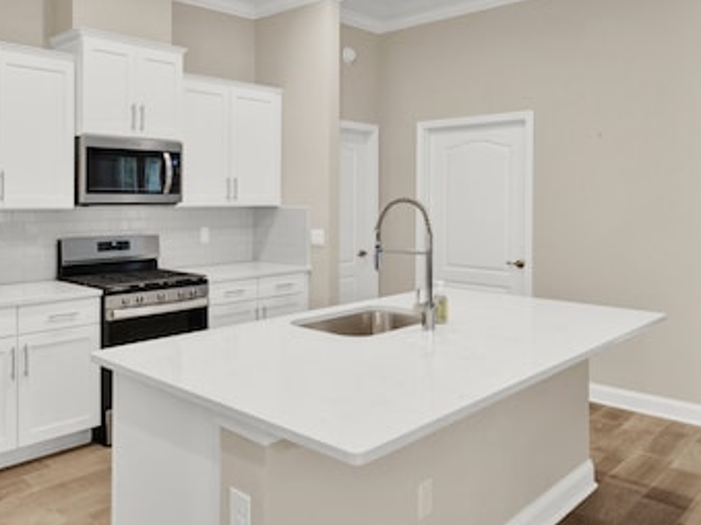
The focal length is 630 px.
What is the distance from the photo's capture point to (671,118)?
171 inches

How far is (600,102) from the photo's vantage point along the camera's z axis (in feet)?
15.1

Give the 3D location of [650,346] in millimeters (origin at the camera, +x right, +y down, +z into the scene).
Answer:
(1881, 515, 4580)

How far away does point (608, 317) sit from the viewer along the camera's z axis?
3100 mm

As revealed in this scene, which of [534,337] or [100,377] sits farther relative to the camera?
[100,377]

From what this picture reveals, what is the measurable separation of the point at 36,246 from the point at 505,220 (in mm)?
3437

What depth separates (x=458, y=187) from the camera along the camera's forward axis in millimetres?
5335

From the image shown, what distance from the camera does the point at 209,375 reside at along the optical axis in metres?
1.88

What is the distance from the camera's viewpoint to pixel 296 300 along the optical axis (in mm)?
4789

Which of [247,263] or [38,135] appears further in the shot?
[247,263]

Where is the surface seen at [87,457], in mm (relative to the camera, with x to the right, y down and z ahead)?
(-1432, 1061, 3348)

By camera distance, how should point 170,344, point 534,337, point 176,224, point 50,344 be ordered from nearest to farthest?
point 170,344
point 534,337
point 50,344
point 176,224

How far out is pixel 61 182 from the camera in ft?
11.1

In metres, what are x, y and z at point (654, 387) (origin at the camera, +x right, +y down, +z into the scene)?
(1.91, 0.78, 4.62)

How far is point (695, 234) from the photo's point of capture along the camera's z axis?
4.33m

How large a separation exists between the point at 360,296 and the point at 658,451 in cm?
252

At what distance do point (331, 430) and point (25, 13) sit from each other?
10.9 feet

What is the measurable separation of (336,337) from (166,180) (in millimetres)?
2016

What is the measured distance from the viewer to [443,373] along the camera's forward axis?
81.6 inches

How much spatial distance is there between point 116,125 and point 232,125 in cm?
104

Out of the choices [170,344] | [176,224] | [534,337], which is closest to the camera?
[170,344]

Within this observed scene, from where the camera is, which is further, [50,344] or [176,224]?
[176,224]

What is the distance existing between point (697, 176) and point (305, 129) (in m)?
2.53
